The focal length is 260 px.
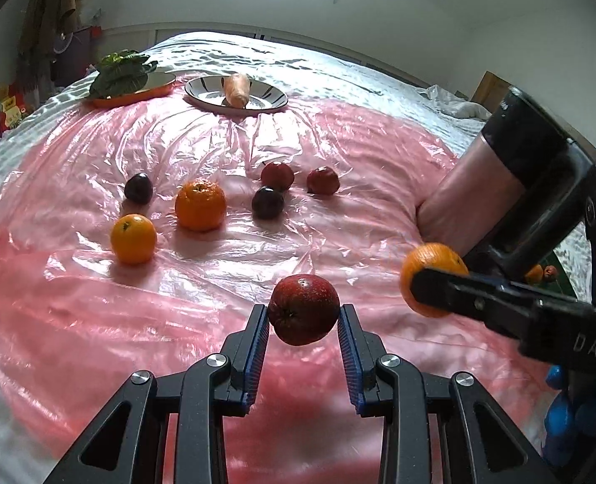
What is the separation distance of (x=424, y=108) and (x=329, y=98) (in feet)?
2.285

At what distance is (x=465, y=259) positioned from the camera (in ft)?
0.858

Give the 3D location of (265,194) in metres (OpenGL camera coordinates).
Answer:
(-0.029, 0.042, -0.225)

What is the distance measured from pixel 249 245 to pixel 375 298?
107 millimetres

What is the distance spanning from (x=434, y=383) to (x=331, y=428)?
0.243ft

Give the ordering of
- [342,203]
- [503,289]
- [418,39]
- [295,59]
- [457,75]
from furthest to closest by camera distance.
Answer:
[457,75], [418,39], [295,59], [342,203], [503,289]

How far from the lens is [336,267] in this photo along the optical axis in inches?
7.93

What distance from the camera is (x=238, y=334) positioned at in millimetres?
95

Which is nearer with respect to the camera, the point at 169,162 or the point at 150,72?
the point at 169,162

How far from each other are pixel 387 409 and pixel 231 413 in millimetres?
49

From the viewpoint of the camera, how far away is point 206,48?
26.00 inches

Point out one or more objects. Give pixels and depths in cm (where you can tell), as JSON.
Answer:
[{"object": "red apple", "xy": [303, 309], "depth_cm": 10.5}, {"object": "white spread", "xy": [300, 56]}, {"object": "pink plastic sheet", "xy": [216, 290], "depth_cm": 16.2}, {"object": "striped plate", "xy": [266, 100]}, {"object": "orange dish", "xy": [133, 96], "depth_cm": 30.6}, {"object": "carrot", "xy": [237, 88], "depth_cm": 34.4}]

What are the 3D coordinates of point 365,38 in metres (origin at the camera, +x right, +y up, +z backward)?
(0.505, 1.548, -1.442)

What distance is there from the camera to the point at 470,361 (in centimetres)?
16.2

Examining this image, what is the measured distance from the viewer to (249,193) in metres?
0.240

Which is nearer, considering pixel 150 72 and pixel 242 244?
pixel 242 244

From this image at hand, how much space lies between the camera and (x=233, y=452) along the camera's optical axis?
9.0cm

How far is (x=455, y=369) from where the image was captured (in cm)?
15.3
